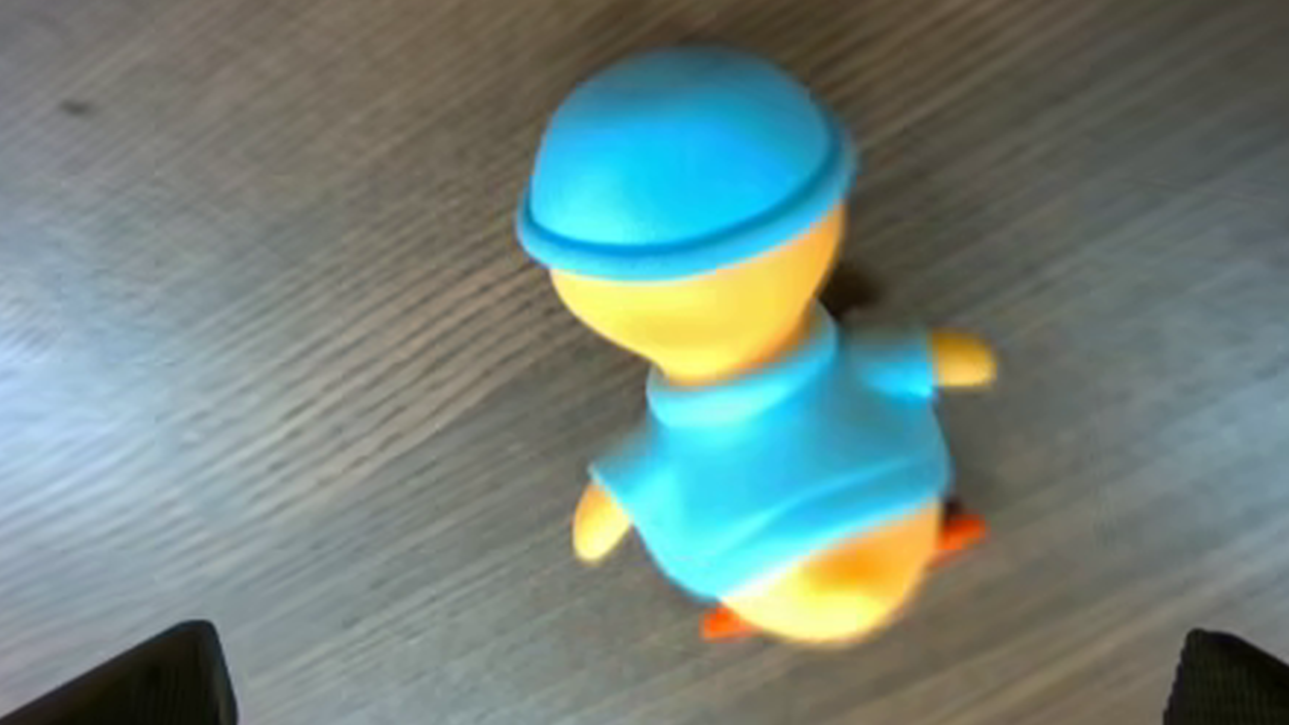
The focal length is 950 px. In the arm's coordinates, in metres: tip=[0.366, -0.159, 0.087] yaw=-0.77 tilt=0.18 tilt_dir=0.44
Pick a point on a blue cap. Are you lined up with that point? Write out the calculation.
Blue cap: at (694, 165)
Where the gripper would land: (684, 431)
Error right in the image ≈ 0.001 m
Error up in the image ≈ 0.045 m
Image right, in the arm's axes = (cos(yaw), sin(yaw)) = (cos(-0.77), sin(-0.77)) = (0.718, -0.696)
Image up, in the arm's axes = (-sin(yaw), cos(yaw)) = (0.696, 0.718)
Move = error right * image right + error up * image up = 0.001 * (0.718, -0.696) + 0.045 * (0.696, 0.718) = (0.032, 0.032) m
New position = tip + move = (0.366, -0.159) + (0.032, 0.032) = (0.398, -0.127) m
Length of the move = sqrt(0.032^2 + 0.032^2) = 0.045 m
Lined up (within 0.02 m)? 0.045 >= 0.02, so no
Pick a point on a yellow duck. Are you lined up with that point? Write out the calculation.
Yellow duck: at (778, 475)
Where the gripper would land: (684, 431)
Error right in the image ≈ 0.015 m
Error up in the image ≈ -0.005 m
Image right, in the arm's axes = (cos(yaw), sin(yaw)) = (cos(-0.77), sin(-0.77)) = (0.718, -0.696)
Image up, in the arm's axes = (-sin(yaw), cos(yaw)) = (0.696, 0.718)
Move = error right * image right + error up * image up = 0.015 * (0.718, -0.696) + (-0.005) * (0.696, 0.718) = (0.007, -0.014) m
New position = tip + move = (0.366, -0.159) + (0.007, -0.014) = (0.373, -0.173) m
Length of the move = sqrt(0.007^2 + (-0.014)^2) = 0.016 m
Lined up (within 0.02 m)? 0.016 < 0.02, so yes
